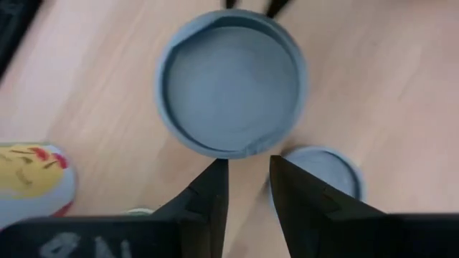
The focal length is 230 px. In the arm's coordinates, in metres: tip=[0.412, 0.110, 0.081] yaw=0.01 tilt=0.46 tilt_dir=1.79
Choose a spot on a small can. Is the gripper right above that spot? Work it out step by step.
Small can: pixel (37, 173)
Where the gripper would land: (252, 163)
Gap right in the picture ≈ -0.128 m
Gap up in the picture ≈ -0.005 m
Picture right, in the arm's axes = (cos(yaw), sin(yaw)) = (cos(0.01), sin(0.01)) = (1.000, 0.010)
Picture up, in the arm's axes = (-sin(yaw), cos(yaw)) = (-0.010, 1.000)
Move = gap right × picture right + gap up × picture up = -0.128 × (1.000, 0.010) + (-0.005) × (-0.010, 1.000) = (-0.128, -0.006) m
Goal = tip + move = (0.412, 0.110) + (-0.128, -0.006) = (0.284, 0.104) m
Length of the move = √((-0.128)² + (-0.006)²) = 0.128 m
Lined up (within 0.02 m)? 0.128 ≥ 0.02, so no
